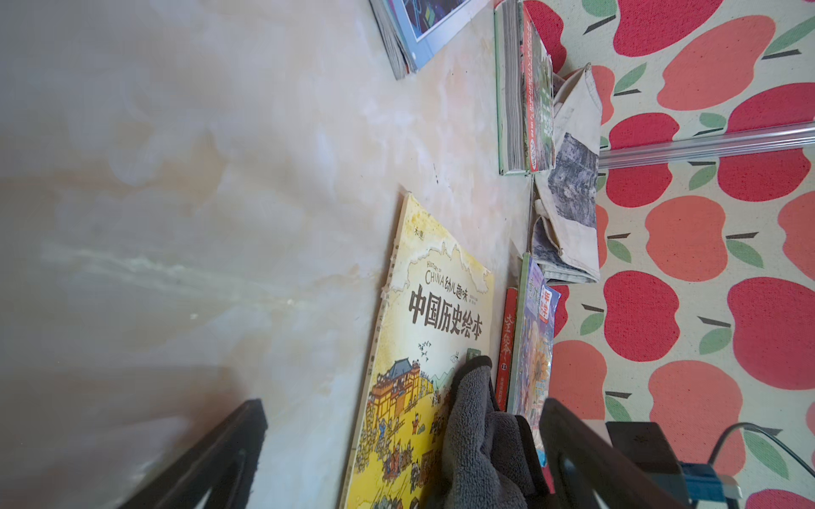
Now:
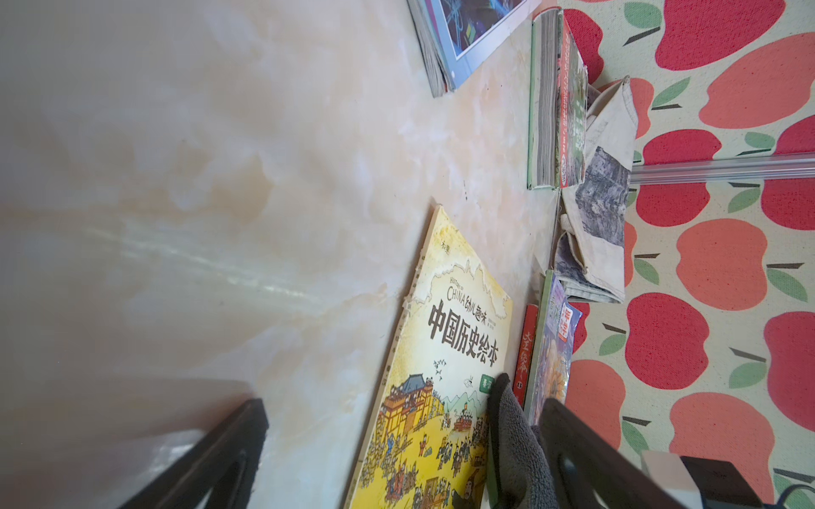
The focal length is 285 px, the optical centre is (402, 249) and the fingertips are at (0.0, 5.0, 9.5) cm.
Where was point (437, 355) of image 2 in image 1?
[421, 338]
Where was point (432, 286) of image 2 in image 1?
[409, 273]
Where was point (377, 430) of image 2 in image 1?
[367, 418]
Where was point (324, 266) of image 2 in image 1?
[289, 247]
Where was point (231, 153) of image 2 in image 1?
[179, 126]
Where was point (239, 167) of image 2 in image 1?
[188, 141]
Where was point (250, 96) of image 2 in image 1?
[196, 68]
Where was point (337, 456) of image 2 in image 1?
[316, 440]
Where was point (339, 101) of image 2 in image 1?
[295, 76]
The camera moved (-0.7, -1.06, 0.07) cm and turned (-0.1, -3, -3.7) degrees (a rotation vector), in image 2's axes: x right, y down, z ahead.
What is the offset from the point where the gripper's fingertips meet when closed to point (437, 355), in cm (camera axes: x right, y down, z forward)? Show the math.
Same point in image 1: (421, 338)
Lens distortion: small
Corrected for the turn = (421, 338) rotated by (0.1, 3, 3.7) degrees = (430, 339)
Disparity in y = 339 - 355 = -16 px
Pixels from centre = 339 - 249 = 90 px
Depth = (focal length * move down - pixels from centre * move ahead) / disparity = (285 * (-1.06) - 90 * 0.07) / (-16) = (-302.1 - 6.3) / (-16) = -308.4 / (-16) = 19.3 cm
Right of the camera ~ 2.4 cm
Down from the camera ~ 6.7 cm
From the fingertips = (right, down, depth) - fingertips = (2.4, 6.7, 19.3) - (0.0, 5.0, 9.5) = (2.4, 1.7, 9.8) cm
Between the fingers? no
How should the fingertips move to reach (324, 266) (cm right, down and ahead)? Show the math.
Same point in image 1: (289, 247)
Lens distortion: small
Corrected for the turn = (289, 247) rotated by (0.1, 3, 3.7) degrees = (306, 240)
Disparity in y = 240 - 266 = -26 px
Pixels from centre = 240 - 249 = -9 px
Depth = (focal length * move down - pixels from centre * move ahead) / disparity = (285 * (-1.06) - (-9) * 0.07) / (-26) = (-302.1 - (-0.63)) / (-26) = -301.47 / (-26) = 11.6 cm
Right of the camera = (x - centre x) * depth / focal length = (324 - 402) * 11.6 / 285 = -3.2 cm
Down from the camera = (y - centre y) * depth / focal length = (266 - 249) * 11.6 / 285 = 0.7 cm
From the fingertips = (right, down, depth) - fingertips = (-3.2, 0.7, 11.6) - (0.0, 5.0, 9.5) = (-3.2, -4.3, 2.1) cm
Between the fingers? no
